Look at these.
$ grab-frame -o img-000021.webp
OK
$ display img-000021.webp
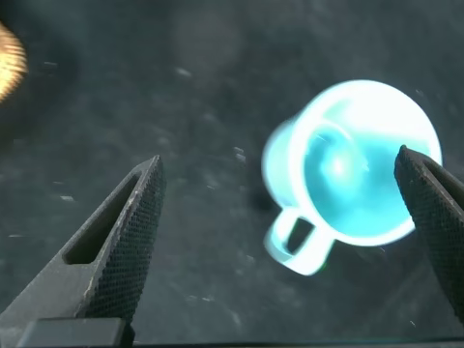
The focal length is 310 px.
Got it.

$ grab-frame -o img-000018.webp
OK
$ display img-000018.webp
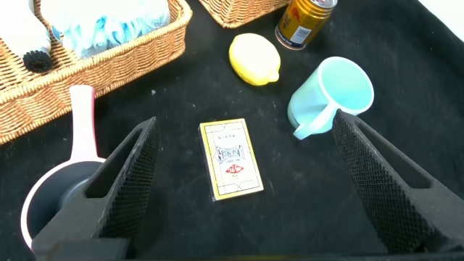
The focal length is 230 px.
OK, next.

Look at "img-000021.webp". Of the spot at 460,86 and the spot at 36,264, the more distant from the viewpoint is the spot at 460,86.
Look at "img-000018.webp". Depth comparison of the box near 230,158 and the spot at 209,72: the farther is the spot at 209,72.
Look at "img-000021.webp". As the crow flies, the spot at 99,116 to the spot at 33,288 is 177 mm.
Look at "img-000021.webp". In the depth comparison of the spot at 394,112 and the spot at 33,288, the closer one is the spot at 33,288.
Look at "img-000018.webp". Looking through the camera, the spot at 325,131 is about 338 mm away.
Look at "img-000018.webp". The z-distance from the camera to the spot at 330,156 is 349 mm.
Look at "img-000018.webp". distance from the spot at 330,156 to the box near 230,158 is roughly 160 mm
